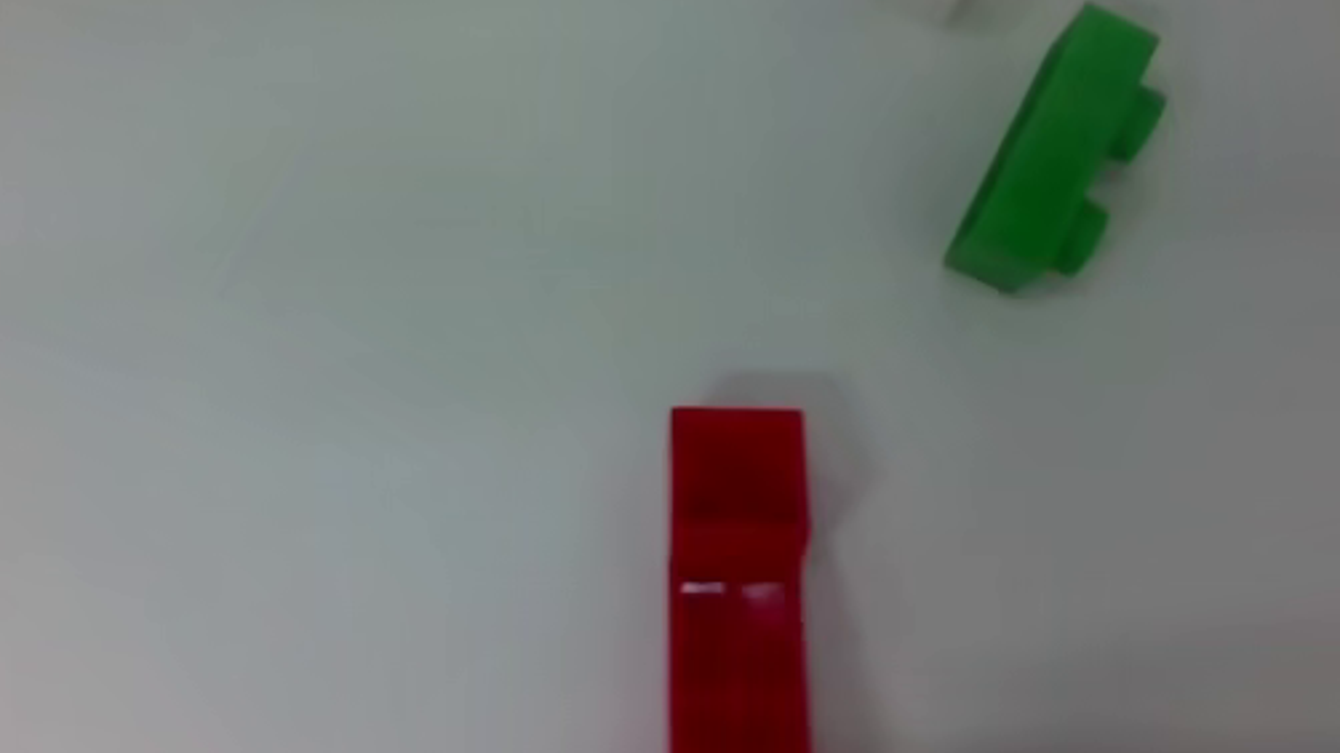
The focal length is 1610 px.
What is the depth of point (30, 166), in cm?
21.0
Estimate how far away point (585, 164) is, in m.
0.21
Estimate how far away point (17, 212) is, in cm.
20.9
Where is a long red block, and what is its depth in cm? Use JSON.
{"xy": [738, 631], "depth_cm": 18.2}
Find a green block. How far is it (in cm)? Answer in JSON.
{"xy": [1058, 148], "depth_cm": 19.0}
